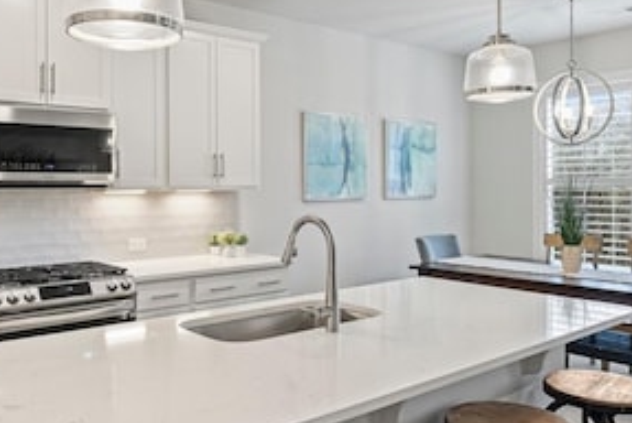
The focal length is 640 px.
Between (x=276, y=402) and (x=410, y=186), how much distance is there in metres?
4.77

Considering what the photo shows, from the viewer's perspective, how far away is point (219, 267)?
3.92m

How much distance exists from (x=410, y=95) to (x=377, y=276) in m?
1.75

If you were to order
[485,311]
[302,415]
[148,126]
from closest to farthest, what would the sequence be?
[302,415] → [485,311] → [148,126]

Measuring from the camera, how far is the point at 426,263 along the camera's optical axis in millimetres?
5099

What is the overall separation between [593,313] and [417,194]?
3.74m

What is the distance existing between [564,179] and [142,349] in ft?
16.8

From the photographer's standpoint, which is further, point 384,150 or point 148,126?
point 384,150

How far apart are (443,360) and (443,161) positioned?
15.9ft

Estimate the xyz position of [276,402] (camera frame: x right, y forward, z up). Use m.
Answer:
(-0.09, 1.48, -0.44)

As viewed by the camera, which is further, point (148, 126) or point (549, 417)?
point (148, 126)

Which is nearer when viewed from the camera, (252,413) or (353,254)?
(252,413)

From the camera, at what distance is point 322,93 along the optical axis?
533cm

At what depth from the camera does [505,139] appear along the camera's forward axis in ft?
21.4

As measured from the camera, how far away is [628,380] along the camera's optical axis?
2.46m

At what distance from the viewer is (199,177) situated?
413cm

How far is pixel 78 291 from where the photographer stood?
3.18 metres

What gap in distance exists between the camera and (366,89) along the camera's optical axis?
5699 millimetres

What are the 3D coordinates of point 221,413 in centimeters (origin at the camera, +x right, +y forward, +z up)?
(-21, 140, -44)

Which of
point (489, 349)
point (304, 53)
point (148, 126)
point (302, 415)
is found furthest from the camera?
point (304, 53)

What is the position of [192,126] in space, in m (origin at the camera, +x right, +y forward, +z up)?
(-0.80, 4.08, 0.55)

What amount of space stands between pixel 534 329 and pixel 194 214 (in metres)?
2.77

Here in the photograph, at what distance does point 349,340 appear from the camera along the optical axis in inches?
80.7
